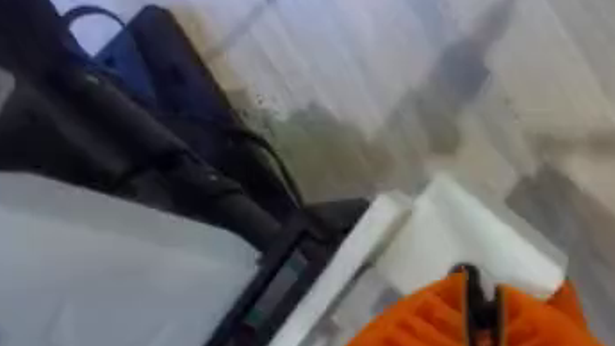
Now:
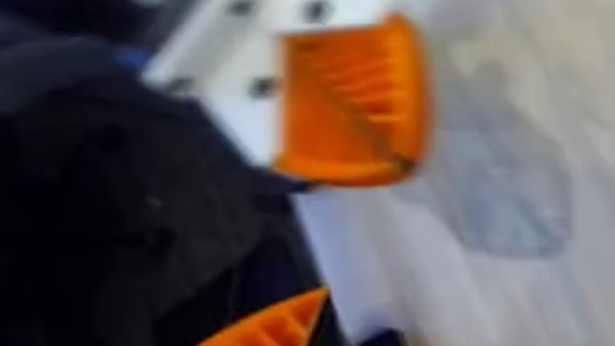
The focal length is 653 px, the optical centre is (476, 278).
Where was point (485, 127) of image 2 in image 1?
hidden
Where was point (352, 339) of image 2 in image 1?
out of view
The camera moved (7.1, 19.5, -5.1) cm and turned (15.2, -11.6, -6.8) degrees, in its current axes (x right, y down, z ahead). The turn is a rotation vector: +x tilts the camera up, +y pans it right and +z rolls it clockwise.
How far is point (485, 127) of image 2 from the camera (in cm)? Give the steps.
In image 1: hidden, so can't triangulate
Depth by eye ~ 42.8 cm
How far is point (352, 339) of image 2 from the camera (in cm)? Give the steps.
In image 1: out of view, so can't triangulate
Depth by eye ~ 45.6 cm
